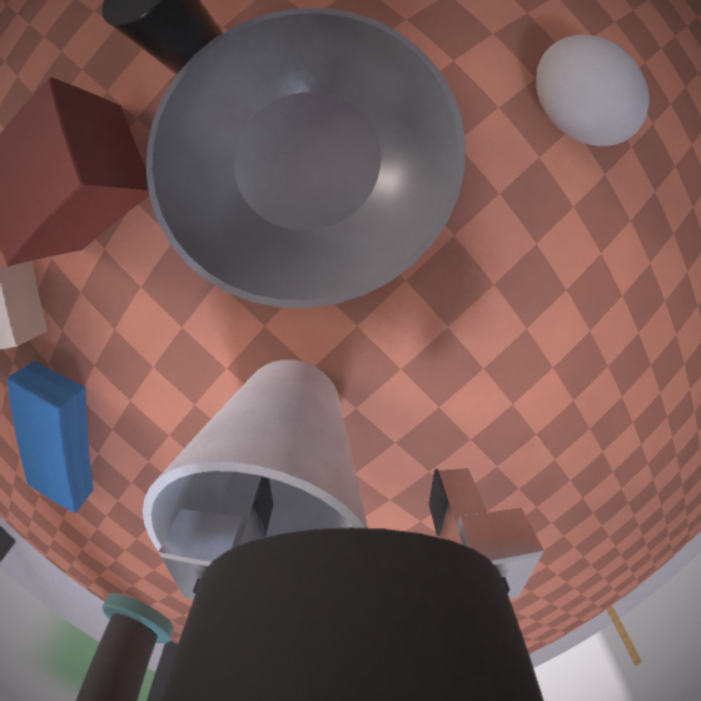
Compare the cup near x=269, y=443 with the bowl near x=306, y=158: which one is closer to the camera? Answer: the cup
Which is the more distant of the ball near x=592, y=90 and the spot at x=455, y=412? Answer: the spot at x=455, y=412
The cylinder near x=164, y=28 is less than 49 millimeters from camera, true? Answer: no
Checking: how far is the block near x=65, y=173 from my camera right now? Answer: 88 millimeters
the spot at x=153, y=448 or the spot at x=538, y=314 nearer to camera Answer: the spot at x=538, y=314
